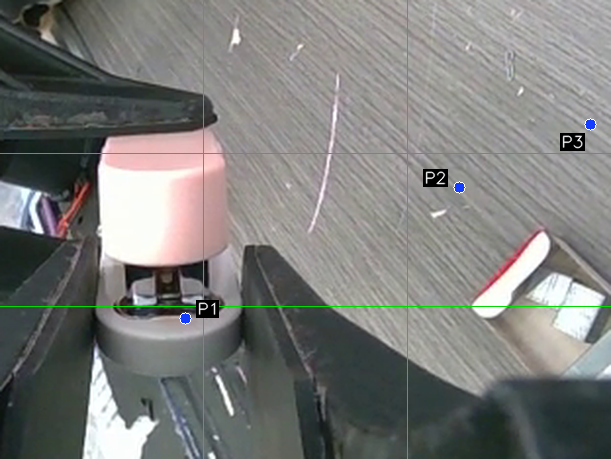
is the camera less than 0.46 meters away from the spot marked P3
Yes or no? yes
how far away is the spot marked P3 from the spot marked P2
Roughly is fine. 0.06 meters
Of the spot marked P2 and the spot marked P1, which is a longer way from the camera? the spot marked P2
